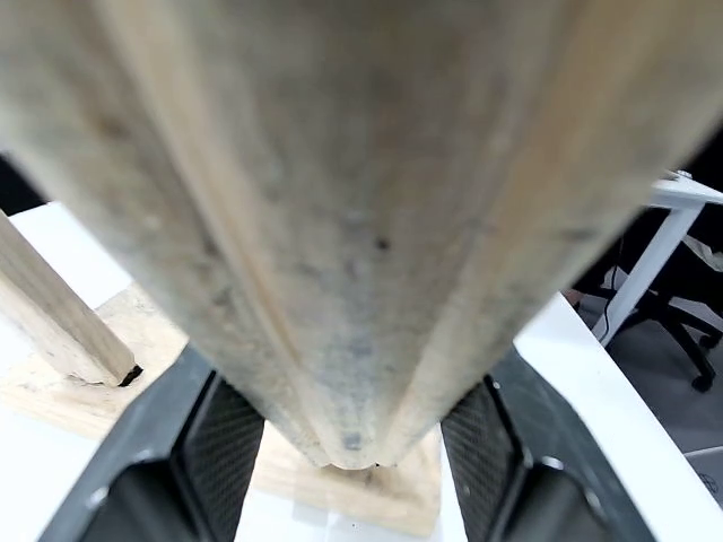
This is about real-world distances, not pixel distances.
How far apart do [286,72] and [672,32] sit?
33 millimetres

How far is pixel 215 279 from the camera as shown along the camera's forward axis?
4.5 cm

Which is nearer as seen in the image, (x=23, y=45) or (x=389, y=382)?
(x=23, y=45)

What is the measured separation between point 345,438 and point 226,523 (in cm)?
2.8

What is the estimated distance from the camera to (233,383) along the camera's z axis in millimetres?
64

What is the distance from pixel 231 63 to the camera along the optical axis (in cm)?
2.8

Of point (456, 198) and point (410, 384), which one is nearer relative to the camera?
point (456, 198)

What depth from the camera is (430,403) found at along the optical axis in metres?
0.067

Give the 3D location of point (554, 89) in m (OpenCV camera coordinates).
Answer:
(0.017, -0.018, 0.031)

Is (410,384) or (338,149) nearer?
(338,149)

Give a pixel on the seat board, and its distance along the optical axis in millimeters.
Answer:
(57, 394), 185 millimeters

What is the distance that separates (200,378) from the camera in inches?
2.43

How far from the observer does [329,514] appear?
0.510ft

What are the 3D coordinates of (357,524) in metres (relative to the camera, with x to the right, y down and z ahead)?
(-0.002, 0.105, 0.153)

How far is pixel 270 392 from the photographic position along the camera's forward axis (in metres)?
0.066

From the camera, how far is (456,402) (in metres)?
0.068

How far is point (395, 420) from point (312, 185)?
5.5 cm

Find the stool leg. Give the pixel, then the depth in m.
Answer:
(363, 225), 0.037 m

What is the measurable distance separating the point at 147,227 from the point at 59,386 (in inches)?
8.59
